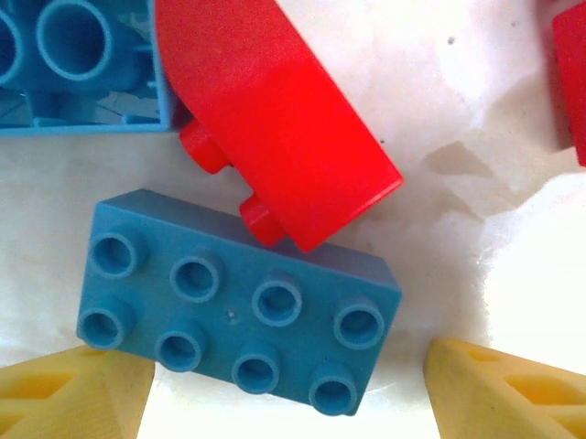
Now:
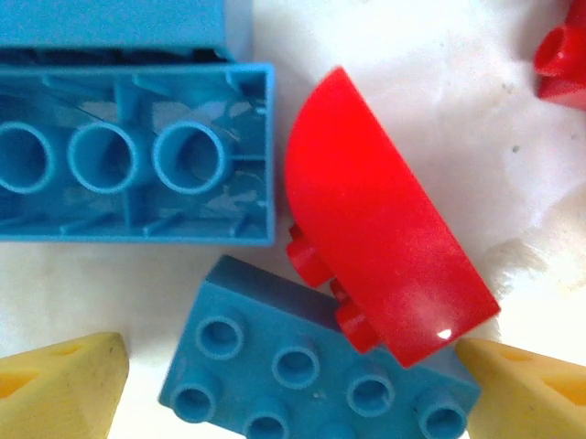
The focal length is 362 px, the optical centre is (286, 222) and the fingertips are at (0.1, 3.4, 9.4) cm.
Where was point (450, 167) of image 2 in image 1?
[379, 66]
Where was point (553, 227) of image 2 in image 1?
[497, 127]
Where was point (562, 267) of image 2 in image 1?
[509, 171]
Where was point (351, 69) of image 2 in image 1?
out of view
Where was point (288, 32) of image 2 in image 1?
out of view
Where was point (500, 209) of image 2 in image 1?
[437, 111]
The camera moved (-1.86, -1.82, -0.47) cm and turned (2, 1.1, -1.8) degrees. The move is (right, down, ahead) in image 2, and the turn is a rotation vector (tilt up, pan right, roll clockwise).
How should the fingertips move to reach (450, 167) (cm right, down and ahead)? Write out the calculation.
Match in image 1: (379, 66)
Lens distortion: small
With the camera's turn undone = (379, 66) rotated by (-2, -1.1, 1.8) degrees = (375, 84)
Parallax in y = 84 - 167 = -83 px
Pixels from centre = 84 - 222 = -138 px
Depth = (focal length * move down - pixels from centre * move ahead) / parallax = (362 * (-1.82) - (-138) * (-0.47)) / (-83) = (-658.84 - 64.86) / (-83) = -723.7 / (-83) = 8.7 cm
Right of the camera = (x - centre x) * depth / focal length = (450 - 286) * 8.7 / 362 = 3.9 cm
Down from the camera = (y - centre y) * depth / focal length = (167 - 222) * 8.7 / 362 = -1.3 cm
From the fingertips = (right, down, depth) - fingertips = (3.9, -1.3, 8.7) - (0.1, 3.4, 9.4) = (3.8, -4.7, -0.7) cm
Between the fingers? no
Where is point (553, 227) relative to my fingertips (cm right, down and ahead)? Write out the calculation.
Match in image 1: (497, 127)
Lens distortion: small
With the camera's turn undone = (497, 127) rotated by (-2, -1.1, 1.8) degrees = (489, 148)
Parallax in y = 148 - 227 = -79 px
Pixels from centre = 148 - 222 = -74 px
Depth = (focal length * move down - pixels from centre * move ahead) / parallax = (362 * (-1.82) - (-74) * (-0.47)) / (-79) = (-658.84 - 34.78) / (-79) = -693.62 / (-79) = 8.8 cm
Right of the camera = (x - centre x) * depth / focal length = (553 - 286) * 8.8 / 362 = 6.5 cm
Down from the camera = (y - centre y) * depth / focal length = (227 - 222) * 8.8 / 362 = 0.1 cm
From the fingertips = (right, down, depth) - fingertips = (6.5, 0.1, 8.8) - (0.1, 3.4, 9.4) = (6.4, -3.3, -0.6) cm
Between the fingers? no
